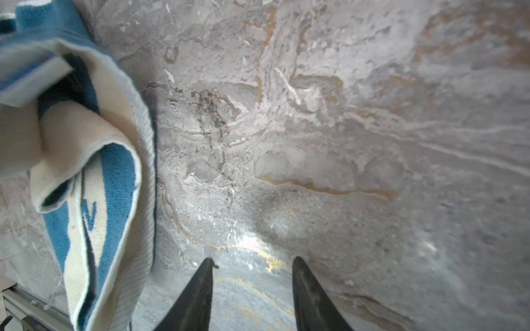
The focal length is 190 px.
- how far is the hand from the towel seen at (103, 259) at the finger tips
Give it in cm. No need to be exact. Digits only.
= 13
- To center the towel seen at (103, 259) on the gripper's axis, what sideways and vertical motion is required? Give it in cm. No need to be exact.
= 12 to the left, 5 down
